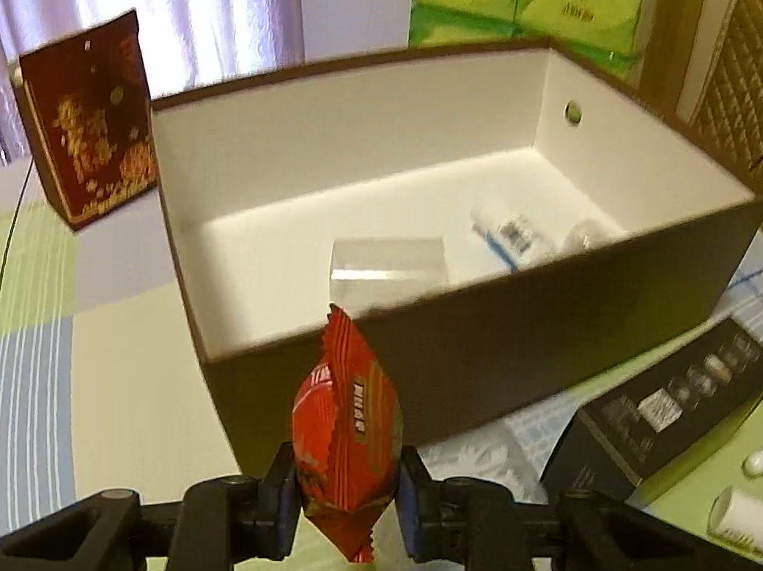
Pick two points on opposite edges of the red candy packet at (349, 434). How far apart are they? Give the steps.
Real size ~ 2.5 cm
Endpoints: (292, 434), (401, 434)
Apparent size = 401 - 292 = 109 px
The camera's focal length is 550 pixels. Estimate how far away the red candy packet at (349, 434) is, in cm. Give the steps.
Distance = focal length * real size / apparent size = 550 * 2.5 / 109 = 12.6 cm
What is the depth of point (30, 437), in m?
0.29
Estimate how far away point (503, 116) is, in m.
0.45
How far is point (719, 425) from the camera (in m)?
0.21
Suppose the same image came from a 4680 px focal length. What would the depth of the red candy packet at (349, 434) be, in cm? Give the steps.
Distance = focal length * real size / apparent size = 4680 * 2.5 / 109 = 107.3 cm
